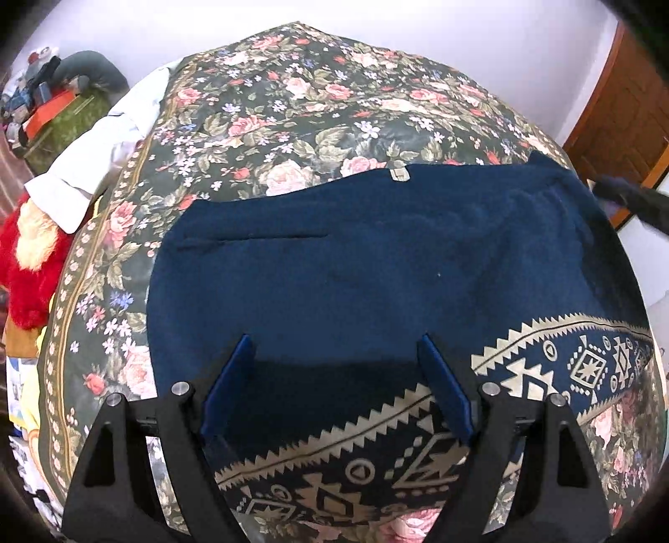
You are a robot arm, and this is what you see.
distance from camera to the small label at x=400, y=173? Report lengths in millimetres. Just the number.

203

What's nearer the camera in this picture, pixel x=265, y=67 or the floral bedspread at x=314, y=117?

floral bedspread at x=314, y=117

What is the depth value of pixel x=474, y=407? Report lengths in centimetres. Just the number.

6.2

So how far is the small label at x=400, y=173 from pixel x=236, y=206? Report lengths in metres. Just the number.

0.137

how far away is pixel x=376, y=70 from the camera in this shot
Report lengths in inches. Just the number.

15.3

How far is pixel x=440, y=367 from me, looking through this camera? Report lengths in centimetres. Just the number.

8.5

